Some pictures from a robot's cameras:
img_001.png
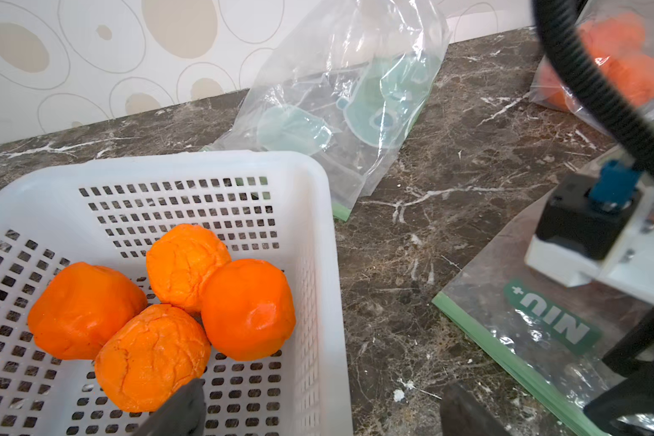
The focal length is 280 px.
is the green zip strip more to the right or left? Right
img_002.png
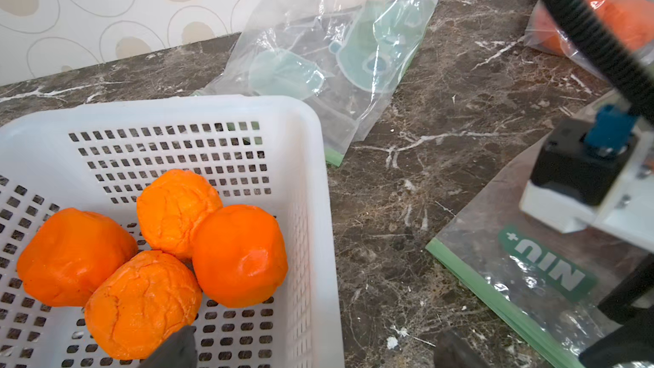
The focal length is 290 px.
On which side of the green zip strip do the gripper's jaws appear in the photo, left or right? Left
